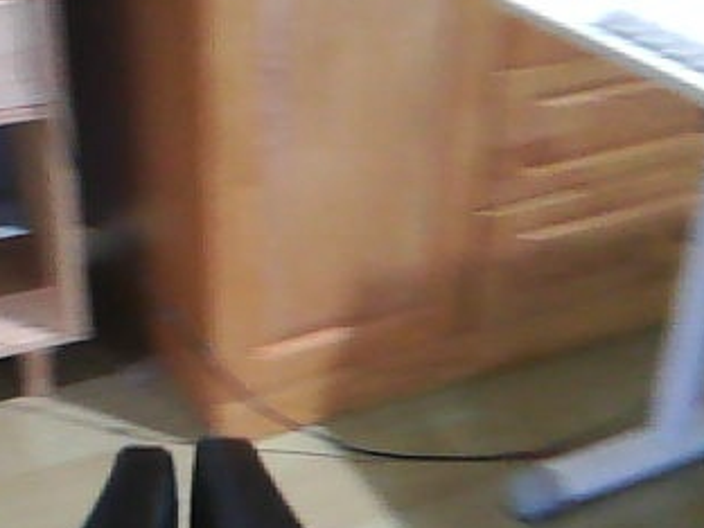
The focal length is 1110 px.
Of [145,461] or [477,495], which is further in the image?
[477,495]

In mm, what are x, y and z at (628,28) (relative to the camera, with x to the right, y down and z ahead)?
(242, -210, 1041)

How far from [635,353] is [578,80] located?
44.4cm

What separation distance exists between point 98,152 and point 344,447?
55.1 cm

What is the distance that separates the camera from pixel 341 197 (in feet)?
4.54

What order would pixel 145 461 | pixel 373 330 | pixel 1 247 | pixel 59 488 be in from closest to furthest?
pixel 145 461, pixel 59 488, pixel 373 330, pixel 1 247

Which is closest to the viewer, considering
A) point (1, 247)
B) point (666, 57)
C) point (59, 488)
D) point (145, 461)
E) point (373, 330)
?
point (145, 461)

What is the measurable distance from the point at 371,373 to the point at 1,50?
2.187 feet

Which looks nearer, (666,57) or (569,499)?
(666,57)

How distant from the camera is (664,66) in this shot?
99.4 centimetres

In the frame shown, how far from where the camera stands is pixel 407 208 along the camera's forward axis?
1447mm

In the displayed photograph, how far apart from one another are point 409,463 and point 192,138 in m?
0.52

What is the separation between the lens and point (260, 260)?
1.37 metres

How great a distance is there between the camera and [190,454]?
1457mm

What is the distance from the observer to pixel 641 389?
1.64 m

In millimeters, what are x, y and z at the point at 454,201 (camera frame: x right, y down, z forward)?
(131, -80, 1481)

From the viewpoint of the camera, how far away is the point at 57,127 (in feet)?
4.40

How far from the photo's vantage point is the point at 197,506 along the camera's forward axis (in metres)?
0.10

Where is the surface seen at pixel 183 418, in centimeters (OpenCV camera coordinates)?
(-23.1, 21.5, 152.6)

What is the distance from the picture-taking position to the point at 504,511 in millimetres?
1433

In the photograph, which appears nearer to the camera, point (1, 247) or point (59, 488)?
point (59, 488)

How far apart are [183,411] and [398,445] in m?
0.29

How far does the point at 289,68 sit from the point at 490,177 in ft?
1.18
